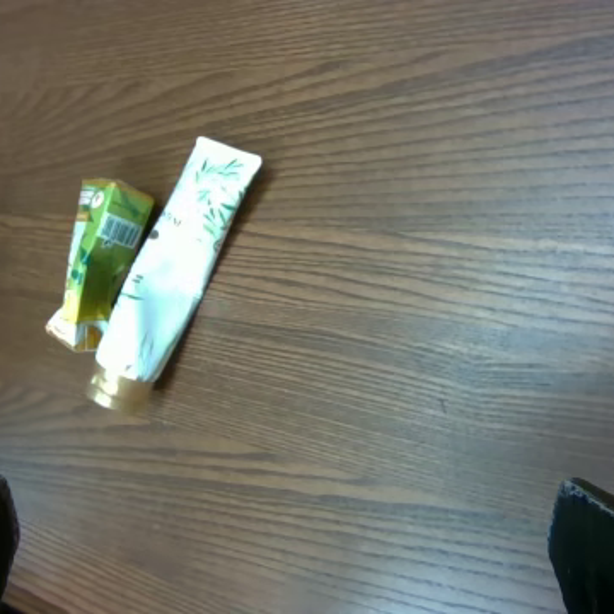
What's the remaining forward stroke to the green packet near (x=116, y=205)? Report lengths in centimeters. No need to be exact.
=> 34 cm along the approach axis.
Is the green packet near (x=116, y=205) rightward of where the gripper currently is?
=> No.
